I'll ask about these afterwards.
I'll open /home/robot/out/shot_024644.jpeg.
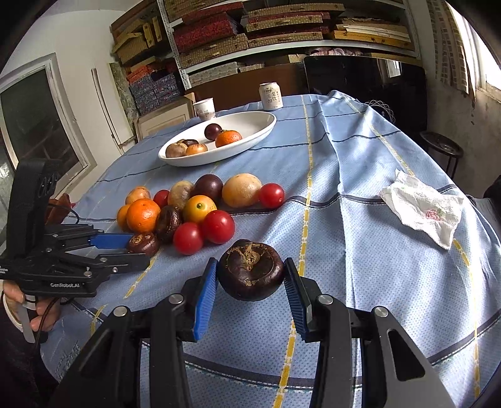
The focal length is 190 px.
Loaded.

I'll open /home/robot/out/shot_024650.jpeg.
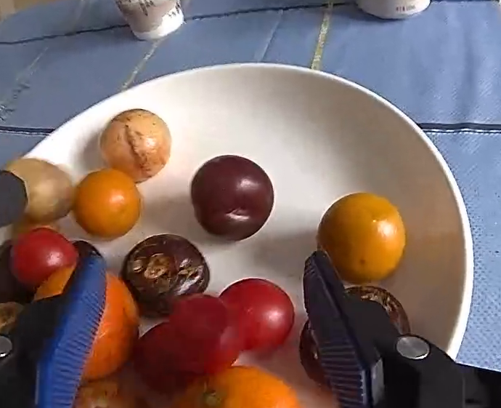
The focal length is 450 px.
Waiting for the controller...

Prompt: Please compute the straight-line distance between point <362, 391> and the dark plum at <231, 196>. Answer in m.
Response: 0.134 meters

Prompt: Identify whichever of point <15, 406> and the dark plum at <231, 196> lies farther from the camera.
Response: the dark plum at <231, 196>

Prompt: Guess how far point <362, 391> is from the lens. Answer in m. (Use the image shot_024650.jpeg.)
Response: 0.076 meters

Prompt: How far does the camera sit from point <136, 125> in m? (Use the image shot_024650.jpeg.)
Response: 0.245 meters

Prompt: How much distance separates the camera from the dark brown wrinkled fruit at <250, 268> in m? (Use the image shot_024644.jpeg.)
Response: 0.112 meters

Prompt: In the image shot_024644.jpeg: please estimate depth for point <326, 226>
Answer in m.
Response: 0.170 meters

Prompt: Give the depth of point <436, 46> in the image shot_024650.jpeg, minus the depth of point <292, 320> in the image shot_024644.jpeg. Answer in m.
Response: 0.182 meters

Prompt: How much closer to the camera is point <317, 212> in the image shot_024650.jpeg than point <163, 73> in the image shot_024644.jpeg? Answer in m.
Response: 1.102 meters

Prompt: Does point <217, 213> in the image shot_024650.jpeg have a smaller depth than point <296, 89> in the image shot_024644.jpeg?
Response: yes

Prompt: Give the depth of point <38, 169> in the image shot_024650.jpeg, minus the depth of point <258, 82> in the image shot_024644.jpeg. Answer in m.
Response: -0.945 meters

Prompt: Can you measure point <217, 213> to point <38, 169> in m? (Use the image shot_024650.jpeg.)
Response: 0.094 meters

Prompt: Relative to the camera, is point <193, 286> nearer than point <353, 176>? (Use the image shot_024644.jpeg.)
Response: yes

